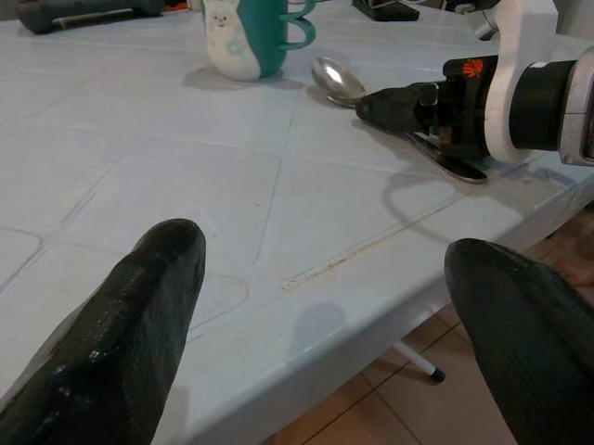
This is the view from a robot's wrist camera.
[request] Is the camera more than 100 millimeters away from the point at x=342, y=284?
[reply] Yes.
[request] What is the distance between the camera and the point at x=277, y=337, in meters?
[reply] Roughly 0.149 meters.
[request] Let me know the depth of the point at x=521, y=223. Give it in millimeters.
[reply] Roughly 204 millimeters.
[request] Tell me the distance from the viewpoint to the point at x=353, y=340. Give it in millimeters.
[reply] Roughly 153 millimeters.
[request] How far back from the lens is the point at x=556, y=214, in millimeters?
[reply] Roughly 227 millimeters.
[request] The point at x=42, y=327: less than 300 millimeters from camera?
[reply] Yes.
